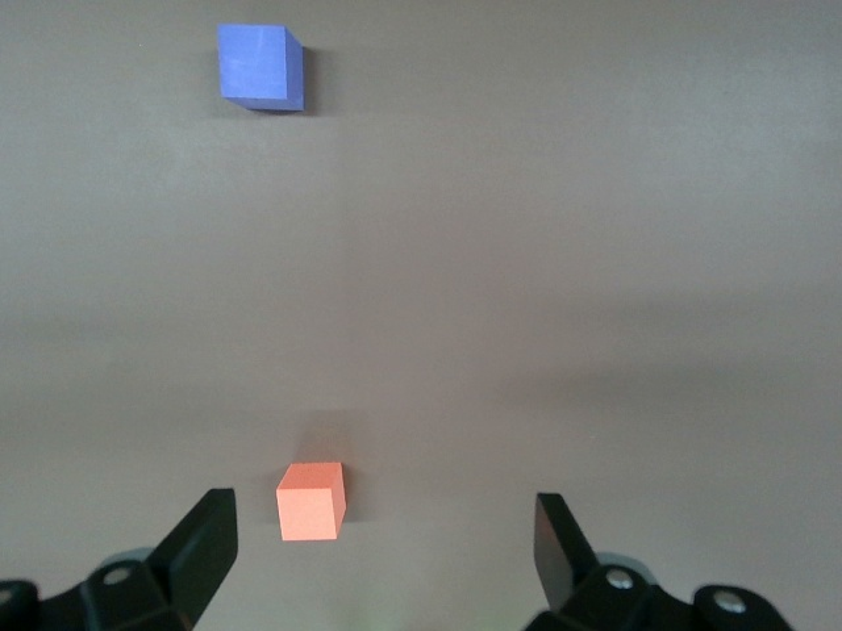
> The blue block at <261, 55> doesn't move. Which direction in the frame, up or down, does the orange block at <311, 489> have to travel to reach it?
up
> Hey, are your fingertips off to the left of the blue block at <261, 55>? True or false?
false
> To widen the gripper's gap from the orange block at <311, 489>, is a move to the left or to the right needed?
right
